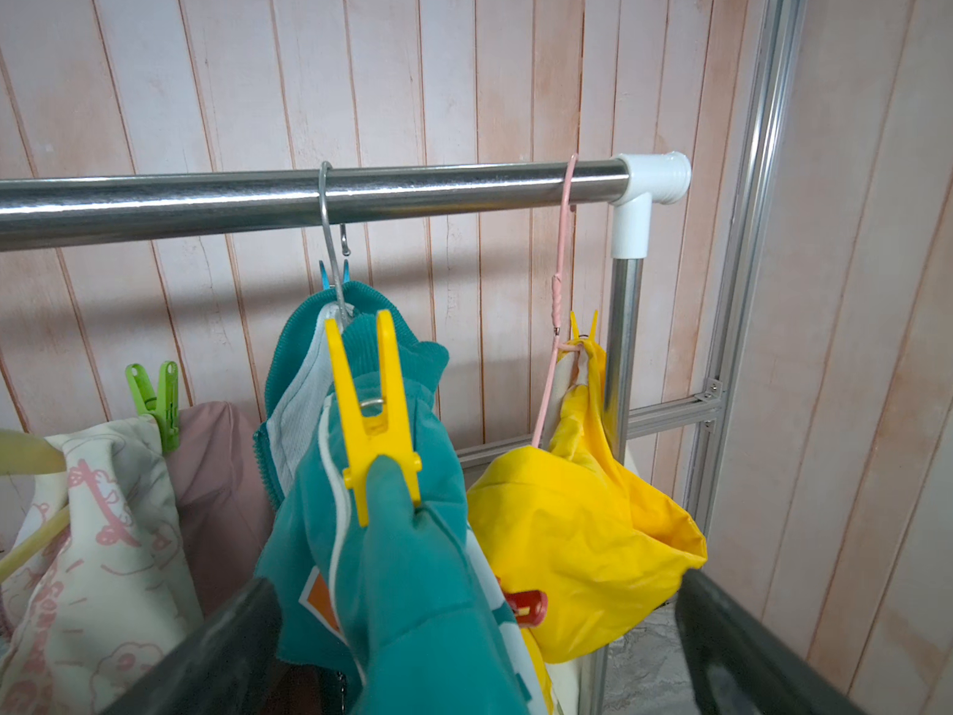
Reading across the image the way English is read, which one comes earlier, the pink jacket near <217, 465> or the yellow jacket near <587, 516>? the pink jacket
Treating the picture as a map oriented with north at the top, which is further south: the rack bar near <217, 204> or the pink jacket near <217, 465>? the pink jacket
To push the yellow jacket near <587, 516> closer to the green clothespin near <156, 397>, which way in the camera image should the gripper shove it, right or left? left
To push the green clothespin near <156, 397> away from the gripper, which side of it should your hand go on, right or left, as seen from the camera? right
